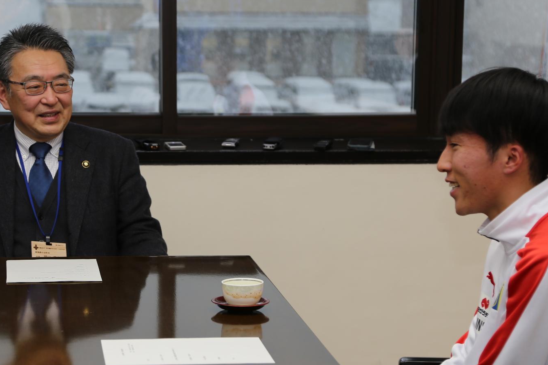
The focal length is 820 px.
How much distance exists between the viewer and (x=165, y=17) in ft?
11.1

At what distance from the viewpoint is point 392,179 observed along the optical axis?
3395mm

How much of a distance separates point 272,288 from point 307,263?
1.39 meters

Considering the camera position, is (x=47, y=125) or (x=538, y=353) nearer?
(x=538, y=353)

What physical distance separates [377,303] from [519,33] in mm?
1331

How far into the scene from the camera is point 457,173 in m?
1.67

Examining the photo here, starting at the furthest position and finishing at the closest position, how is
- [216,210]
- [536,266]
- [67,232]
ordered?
[216,210]
[67,232]
[536,266]

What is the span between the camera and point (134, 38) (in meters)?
3.42

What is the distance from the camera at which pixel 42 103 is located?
8.32 feet

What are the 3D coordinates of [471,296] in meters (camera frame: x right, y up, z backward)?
(0.82, -0.48, -3.46)

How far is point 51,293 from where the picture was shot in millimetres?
1841

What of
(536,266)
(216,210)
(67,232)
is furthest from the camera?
(216,210)

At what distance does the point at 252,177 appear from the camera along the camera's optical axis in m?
3.30

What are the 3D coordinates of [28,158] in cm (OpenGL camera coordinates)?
(-79, 8, -263)

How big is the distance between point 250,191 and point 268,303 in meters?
1.53

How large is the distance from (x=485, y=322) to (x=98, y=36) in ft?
7.51

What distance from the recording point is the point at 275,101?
3.55m

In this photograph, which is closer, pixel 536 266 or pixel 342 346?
pixel 536 266

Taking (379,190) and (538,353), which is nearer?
(538,353)

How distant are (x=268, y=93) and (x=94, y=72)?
2.43 ft

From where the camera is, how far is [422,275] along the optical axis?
11.3 feet

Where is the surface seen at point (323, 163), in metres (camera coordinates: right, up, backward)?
(0.20, 0.08, -3.34)

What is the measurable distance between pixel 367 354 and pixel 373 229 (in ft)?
1.71
